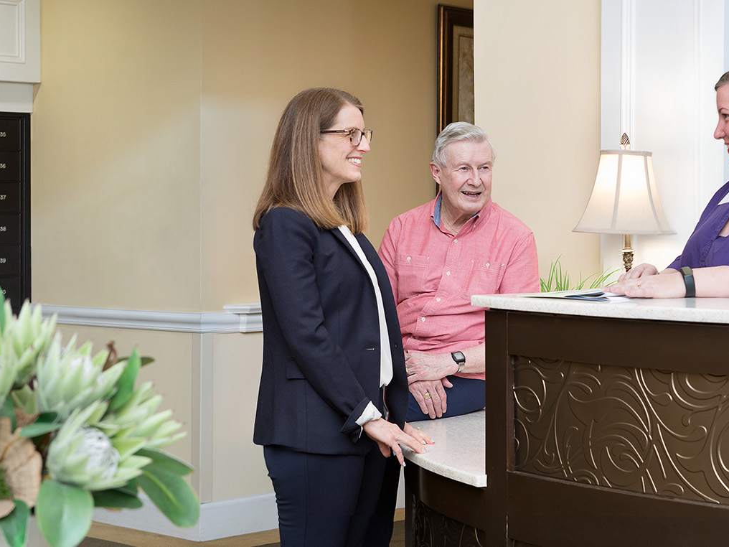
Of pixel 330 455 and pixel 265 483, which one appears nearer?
pixel 330 455

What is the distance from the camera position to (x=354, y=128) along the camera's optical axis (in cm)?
224

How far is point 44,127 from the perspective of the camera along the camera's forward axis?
4910 mm

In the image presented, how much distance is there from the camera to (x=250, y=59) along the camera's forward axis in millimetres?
4474

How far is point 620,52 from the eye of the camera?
3.38 meters

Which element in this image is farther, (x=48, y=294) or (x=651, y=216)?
(x=48, y=294)

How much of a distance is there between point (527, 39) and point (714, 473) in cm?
244

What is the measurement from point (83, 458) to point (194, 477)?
3698 mm

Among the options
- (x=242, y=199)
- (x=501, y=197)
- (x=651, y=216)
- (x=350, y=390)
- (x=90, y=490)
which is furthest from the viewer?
(x=242, y=199)

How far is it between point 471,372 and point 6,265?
321cm

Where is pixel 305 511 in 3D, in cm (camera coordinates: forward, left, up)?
(214, 14, -56)

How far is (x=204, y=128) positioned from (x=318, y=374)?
2541 mm

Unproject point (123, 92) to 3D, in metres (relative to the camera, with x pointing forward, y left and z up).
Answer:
(4.62, 1.21, 0.91)

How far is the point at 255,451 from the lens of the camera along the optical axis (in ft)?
14.8

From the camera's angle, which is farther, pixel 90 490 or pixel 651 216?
pixel 651 216

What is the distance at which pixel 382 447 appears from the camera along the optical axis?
2.19m

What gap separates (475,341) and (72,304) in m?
2.90

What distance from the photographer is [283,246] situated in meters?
2.09

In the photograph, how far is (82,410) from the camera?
0.82 meters

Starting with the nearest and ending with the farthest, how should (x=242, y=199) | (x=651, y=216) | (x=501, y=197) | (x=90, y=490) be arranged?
(x=90, y=490) < (x=651, y=216) < (x=501, y=197) < (x=242, y=199)

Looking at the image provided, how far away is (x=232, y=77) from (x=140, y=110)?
0.50m

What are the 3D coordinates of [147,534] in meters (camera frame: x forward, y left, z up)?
(4.49, 1.06, -1.27)

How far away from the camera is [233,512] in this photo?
4.43 meters
